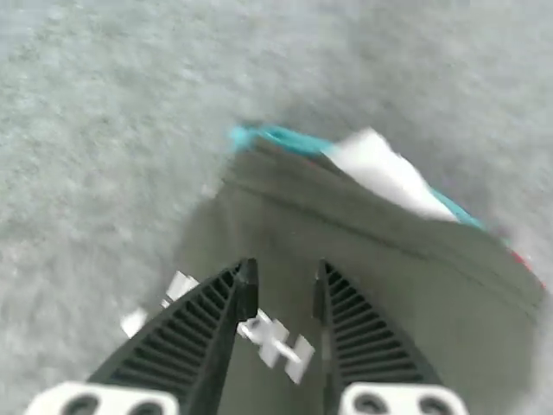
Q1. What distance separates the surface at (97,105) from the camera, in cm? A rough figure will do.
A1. 21 cm from the camera.

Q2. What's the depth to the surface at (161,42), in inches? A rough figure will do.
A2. About 9 in from the camera.

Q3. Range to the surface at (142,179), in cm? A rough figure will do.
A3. I'd estimate 22 cm.

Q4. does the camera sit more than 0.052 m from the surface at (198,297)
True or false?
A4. true

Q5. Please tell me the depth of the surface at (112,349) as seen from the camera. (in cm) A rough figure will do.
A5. I'd say 22 cm.

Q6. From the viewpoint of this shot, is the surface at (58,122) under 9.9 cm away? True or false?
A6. false

